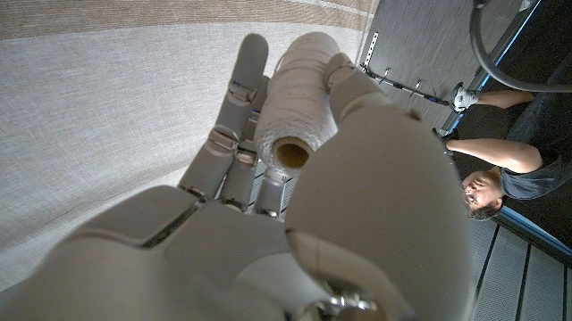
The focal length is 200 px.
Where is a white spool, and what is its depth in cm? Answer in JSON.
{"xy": [297, 127], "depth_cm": 10.3}
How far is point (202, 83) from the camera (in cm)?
48.8
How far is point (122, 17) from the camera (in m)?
0.341
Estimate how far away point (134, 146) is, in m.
0.456
